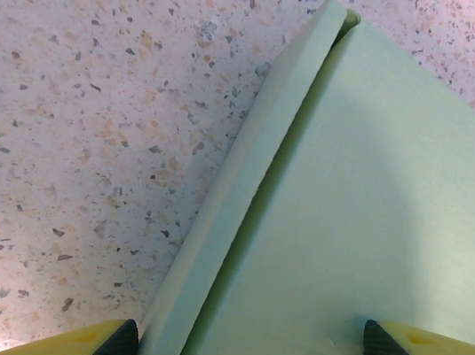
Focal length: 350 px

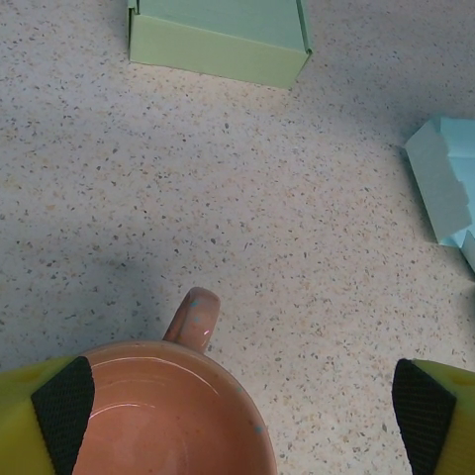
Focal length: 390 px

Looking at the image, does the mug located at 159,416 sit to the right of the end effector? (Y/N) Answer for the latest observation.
N
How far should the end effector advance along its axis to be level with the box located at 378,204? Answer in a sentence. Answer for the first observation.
Ignoring sideways offset, the box located at 378,204 is ahead of the fingertips along the tool axis by 1.3 cm.
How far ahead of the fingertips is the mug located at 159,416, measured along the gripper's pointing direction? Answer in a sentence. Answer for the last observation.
The gripper's remaining advance to be level with the mug located at 159,416 is 6.4 cm.
